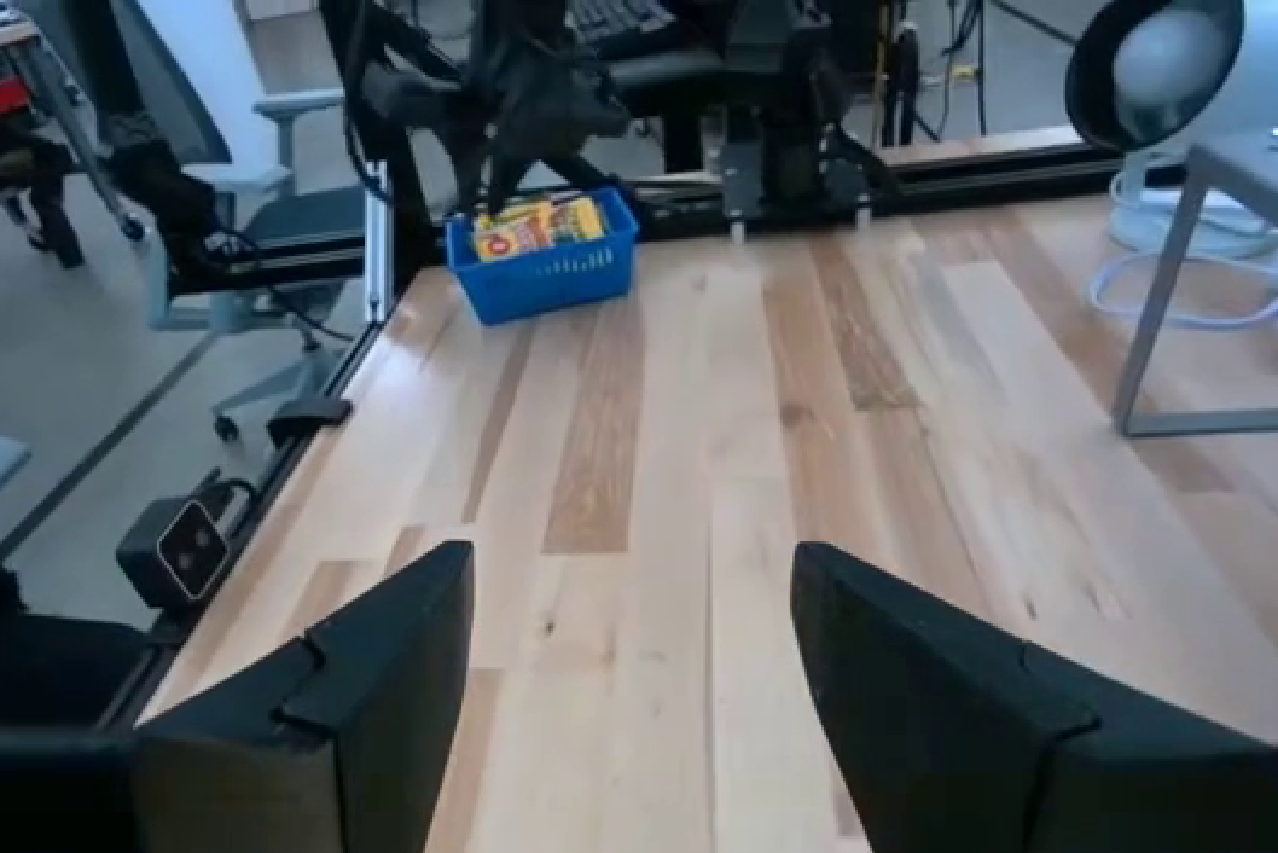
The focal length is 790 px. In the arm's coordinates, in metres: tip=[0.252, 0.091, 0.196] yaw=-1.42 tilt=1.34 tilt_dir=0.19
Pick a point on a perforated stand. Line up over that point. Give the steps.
Perforated stand: pixel (1264, 167)
Going straight down, the gripper lands: below the picture
Gap right in the picture: about 0.257 m
Gap up in the picture: about 0.231 m
Picture right, in the arm's axes = (cos(yaw), sin(yaw)) = (cos(-1.42), sin(-1.42)) = (0.150, -0.989)
Picture up, in the arm's axes = (-sin(yaw), cos(yaw)) = (0.989, 0.150)
Move = gap right * picture right + gap up * picture up = 0.257 * (0.150, -0.989) + 0.231 * (0.989, 0.150) = (0.267, -0.220) m
New position = tip + move = (0.252, 0.091) + (0.267, -0.220) = (0.519, -0.129) m
Length of the move = sqrt(0.267^2 + (-0.220)^2) = 0.346 m
Lined up before the move (within 0.02 m)? 0.346 >= 0.02, so no
